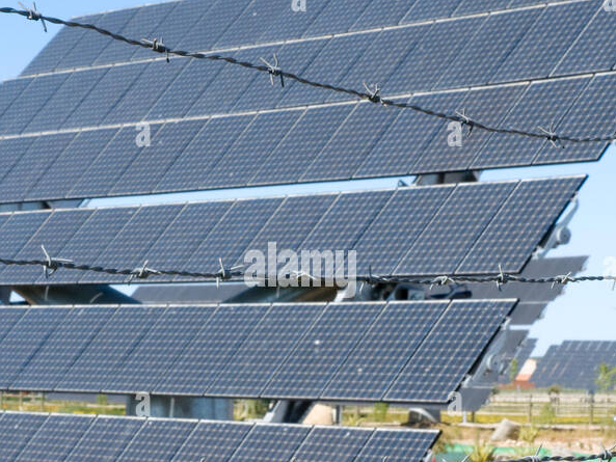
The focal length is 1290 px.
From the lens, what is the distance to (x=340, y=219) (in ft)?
46.1

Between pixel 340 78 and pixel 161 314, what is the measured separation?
3837 millimetres

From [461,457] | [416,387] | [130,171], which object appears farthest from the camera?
[461,457]

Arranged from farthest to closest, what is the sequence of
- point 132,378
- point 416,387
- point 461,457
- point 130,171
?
point 461,457 → point 130,171 → point 132,378 → point 416,387

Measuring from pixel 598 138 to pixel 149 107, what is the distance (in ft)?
25.8

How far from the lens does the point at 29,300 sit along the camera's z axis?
55.8ft

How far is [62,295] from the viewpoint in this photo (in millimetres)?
16682

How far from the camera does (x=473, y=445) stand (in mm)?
30528

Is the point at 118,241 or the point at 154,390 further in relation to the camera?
the point at 118,241

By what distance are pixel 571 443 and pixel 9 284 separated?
20557 millimetres

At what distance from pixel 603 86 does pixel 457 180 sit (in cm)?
180

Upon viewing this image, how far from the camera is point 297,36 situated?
1780 centimetres

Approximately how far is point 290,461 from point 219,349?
6.93 feet

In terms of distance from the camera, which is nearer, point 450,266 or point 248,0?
point 450,266

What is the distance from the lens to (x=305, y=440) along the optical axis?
1193cm

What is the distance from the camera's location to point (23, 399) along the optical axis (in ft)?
134

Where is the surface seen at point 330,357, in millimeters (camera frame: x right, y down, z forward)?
(223, 1235, 12572)

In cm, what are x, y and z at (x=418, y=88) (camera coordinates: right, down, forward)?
(128, -165, 1520)

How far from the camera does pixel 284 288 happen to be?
14465 millimetres

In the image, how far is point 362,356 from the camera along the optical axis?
12.3 m

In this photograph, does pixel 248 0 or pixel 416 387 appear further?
pixel 248 0

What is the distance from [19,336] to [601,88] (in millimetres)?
7335

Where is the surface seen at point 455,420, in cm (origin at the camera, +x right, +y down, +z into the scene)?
(502, 646, 4369)
